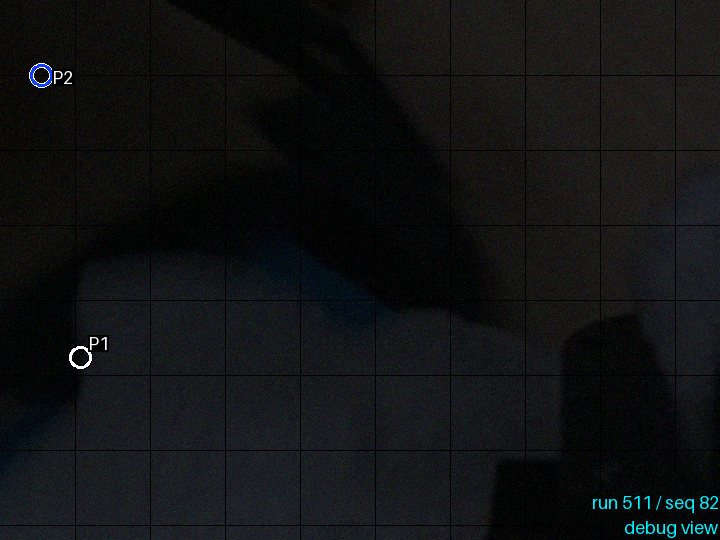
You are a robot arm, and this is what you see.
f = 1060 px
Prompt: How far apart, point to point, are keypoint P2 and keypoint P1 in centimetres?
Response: 10.6 cm

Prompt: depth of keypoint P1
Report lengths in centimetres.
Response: 10.8 cm

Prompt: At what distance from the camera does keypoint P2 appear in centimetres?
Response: 20.1 cm

